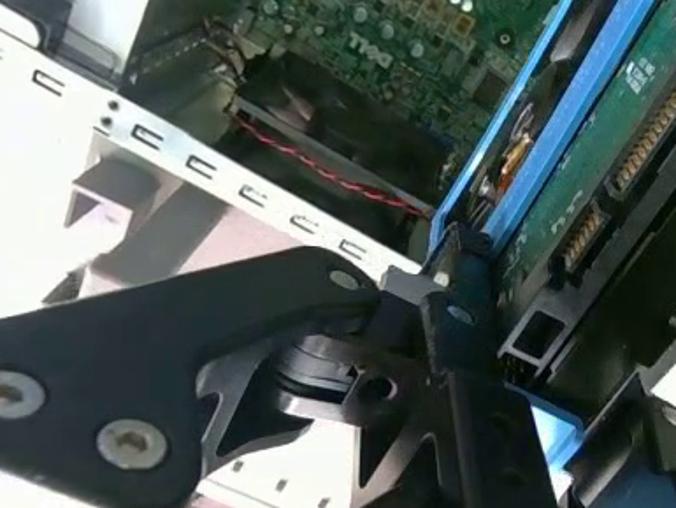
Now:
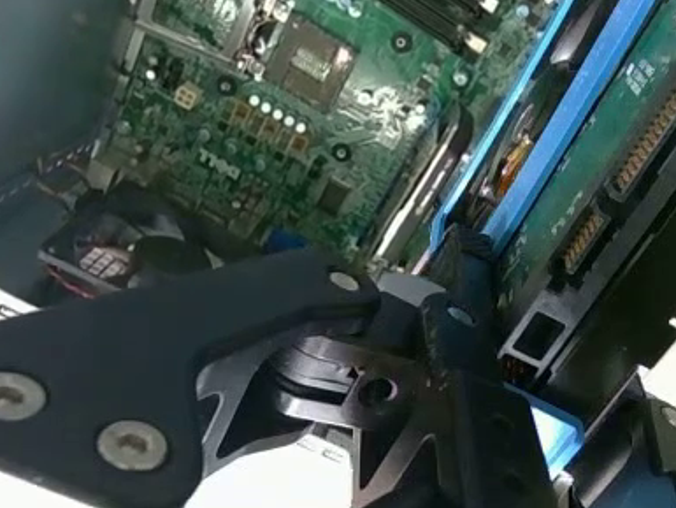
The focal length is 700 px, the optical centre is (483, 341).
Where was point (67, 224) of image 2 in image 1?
[241, 85]
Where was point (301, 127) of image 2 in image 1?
[467, 5]
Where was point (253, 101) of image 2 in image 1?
out of view
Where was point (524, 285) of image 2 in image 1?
moved
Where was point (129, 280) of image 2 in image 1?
[316, 141]
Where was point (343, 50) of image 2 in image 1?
out of view
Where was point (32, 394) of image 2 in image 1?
on the gripper
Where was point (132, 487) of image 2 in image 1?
on the gripper
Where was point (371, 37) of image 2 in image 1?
out of view
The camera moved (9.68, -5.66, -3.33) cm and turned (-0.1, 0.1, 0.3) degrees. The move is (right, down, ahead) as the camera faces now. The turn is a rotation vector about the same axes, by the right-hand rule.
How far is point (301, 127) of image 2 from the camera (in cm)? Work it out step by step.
Same point in image 1: (467, 5)
Lens distortion: small
Corrected for the turn = (467, 5) rotated by (0.1, -0.1, -0.3) degrees = (464, 4)
Shift in x = 464 - 301 = 163 px
Pixels from centre = 464 - 483 = -19 px
Depth = (focal length * move right - pixels from centre * move ahead) / shift = (700 * 9.68 - (-19) * (-3.33)) / 163 = (6776 - 63.27) / 163 = 6712.73 / 163 = 41.2 cm
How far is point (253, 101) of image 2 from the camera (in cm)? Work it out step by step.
Same point in image 1: out of view, so can't triangulate
Estimated depth ~ 39.7 cm
